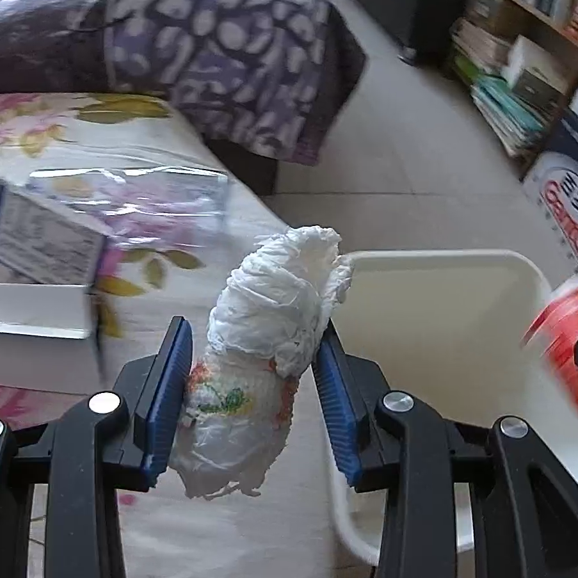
### how wide the crumpled white tissue wad is? Use centimeters. Number only.
2.7

### Please give distance of the white bin at (449,268) from the crumpled white tissue wad at (270,338). Use centimeters. Number only.
25.4

### please estimate depth for the crumpled white tissue wad
Use centimeters. Number only.
9.8

